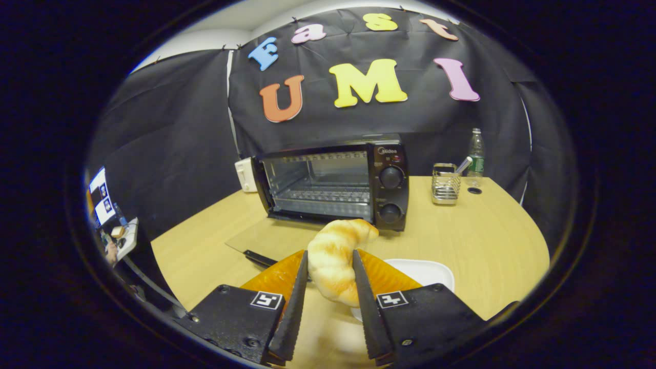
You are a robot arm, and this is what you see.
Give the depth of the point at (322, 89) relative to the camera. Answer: 0.715 m.
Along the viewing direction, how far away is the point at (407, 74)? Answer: 0.537 m.
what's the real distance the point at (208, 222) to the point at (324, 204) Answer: 0.426 m.
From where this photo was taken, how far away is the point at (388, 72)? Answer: 0.569 m.
